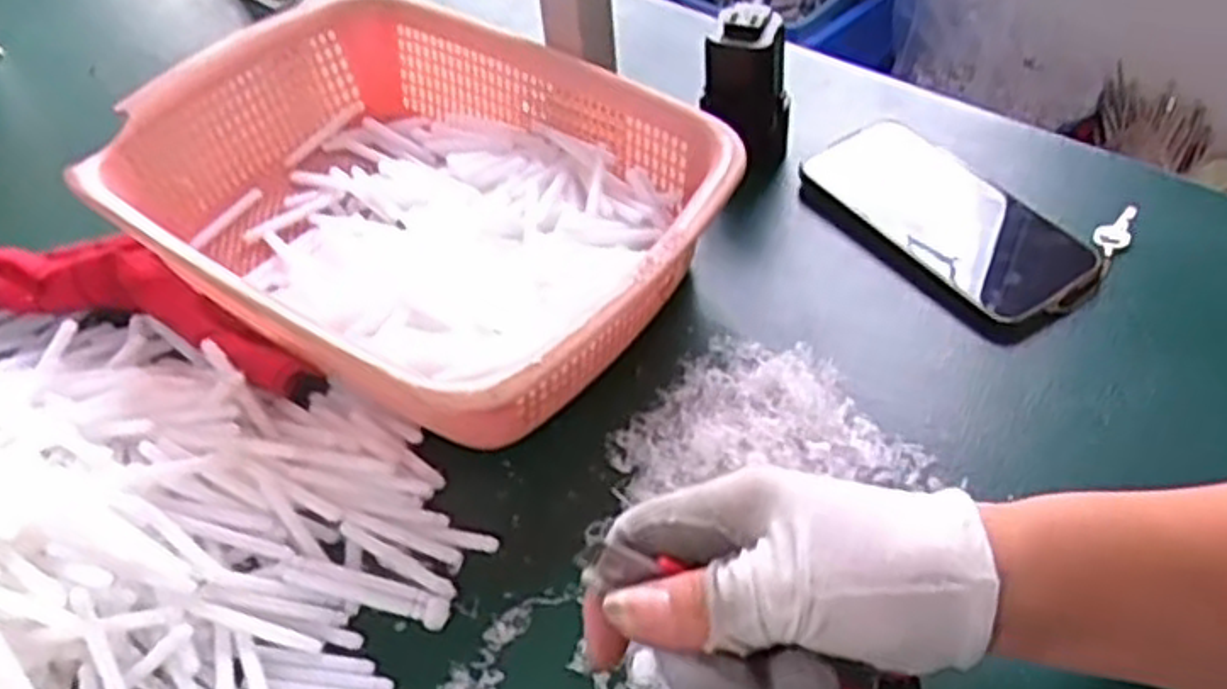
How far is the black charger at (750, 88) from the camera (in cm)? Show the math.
Opposite edges: (751, 0), (751, 173)
Physical size ≈ 9.8 cm
Size in the image = 173 - 0 = 173 px
Focal length ≈ 1020 px
Distance from the camera = focal length * physical size / size in the image = 1020 * 9.8 / 173 = 57.8 cm
